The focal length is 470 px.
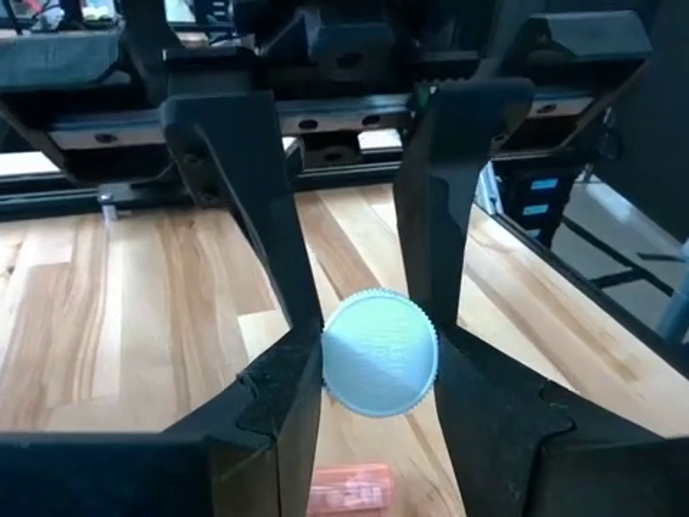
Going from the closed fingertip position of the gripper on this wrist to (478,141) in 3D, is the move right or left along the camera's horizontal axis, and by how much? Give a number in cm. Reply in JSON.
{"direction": "right", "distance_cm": 2.9}

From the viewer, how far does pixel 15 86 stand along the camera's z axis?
11.1cm

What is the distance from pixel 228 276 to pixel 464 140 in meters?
0.32

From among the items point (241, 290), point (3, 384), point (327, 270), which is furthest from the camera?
point (327, 270)

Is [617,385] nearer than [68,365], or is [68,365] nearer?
[68,365]

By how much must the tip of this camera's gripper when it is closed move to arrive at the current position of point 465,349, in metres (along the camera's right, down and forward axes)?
(0.013, -0.003, -0.022)

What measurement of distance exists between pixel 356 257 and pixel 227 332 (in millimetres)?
155

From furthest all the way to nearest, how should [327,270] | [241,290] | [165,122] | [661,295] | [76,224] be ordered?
[661,295]
[76,224]
[327,270]
[241,290]
[165,122]

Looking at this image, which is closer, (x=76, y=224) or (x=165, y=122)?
(x=165, y=122)

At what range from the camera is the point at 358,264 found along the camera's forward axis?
451 mm

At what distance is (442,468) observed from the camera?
0.28 meters

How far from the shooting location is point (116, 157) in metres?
0.15

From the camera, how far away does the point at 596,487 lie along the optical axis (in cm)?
5.0

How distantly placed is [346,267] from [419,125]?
12.26 inches

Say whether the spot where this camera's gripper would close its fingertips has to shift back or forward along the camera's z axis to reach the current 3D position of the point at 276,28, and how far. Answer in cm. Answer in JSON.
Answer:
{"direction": "forward", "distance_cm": 2.3}

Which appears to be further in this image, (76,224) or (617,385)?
(76,224)

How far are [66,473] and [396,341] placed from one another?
0.240 ft

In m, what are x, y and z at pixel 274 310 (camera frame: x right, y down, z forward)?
(-0.058, 0.043, 0.386)

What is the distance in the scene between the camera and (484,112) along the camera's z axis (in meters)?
0.13

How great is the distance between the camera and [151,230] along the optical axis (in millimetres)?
476

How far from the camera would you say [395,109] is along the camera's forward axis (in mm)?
146

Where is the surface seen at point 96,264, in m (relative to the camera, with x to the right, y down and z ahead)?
(-0.226, 0.006, 0.420)

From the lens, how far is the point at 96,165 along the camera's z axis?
0.482ft

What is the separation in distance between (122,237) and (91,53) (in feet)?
1.23

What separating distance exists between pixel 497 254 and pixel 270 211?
1.310ft

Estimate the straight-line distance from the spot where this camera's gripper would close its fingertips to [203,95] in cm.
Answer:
7.9

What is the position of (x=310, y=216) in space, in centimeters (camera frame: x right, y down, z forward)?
(-3.8, -4.8, 52.4)
